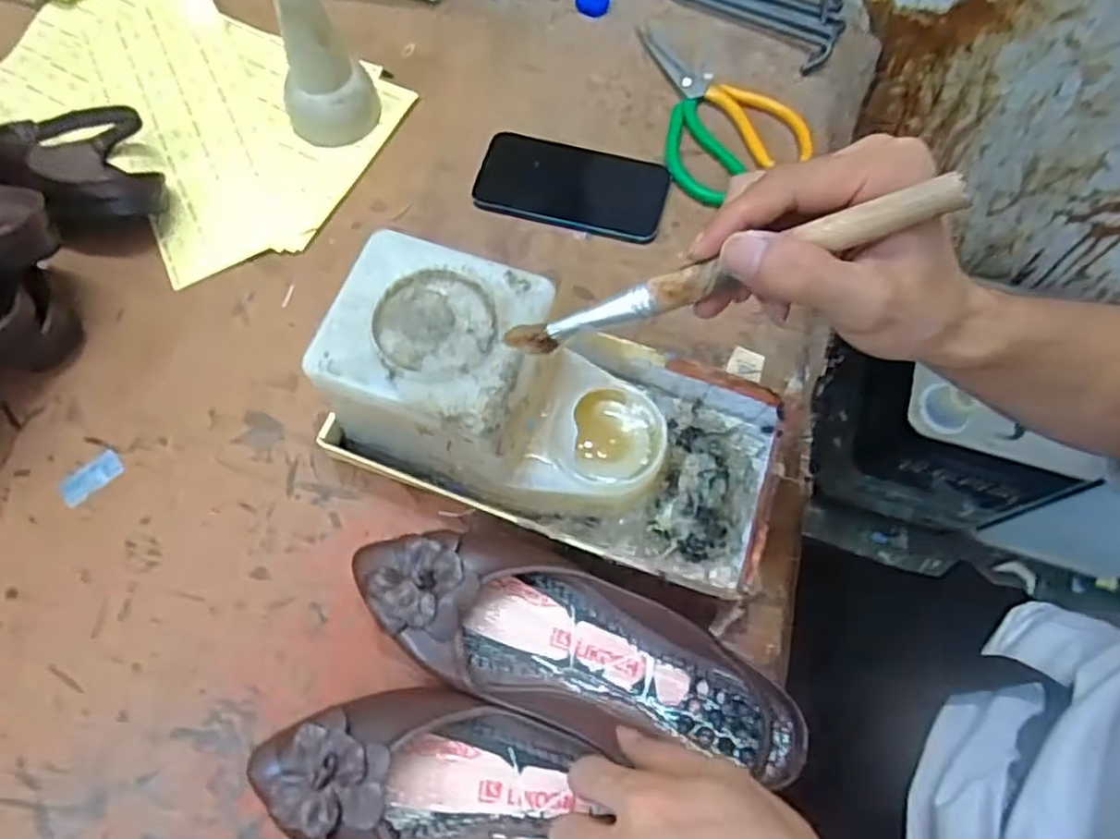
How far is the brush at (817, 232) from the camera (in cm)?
30.0
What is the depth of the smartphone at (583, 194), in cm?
56.4
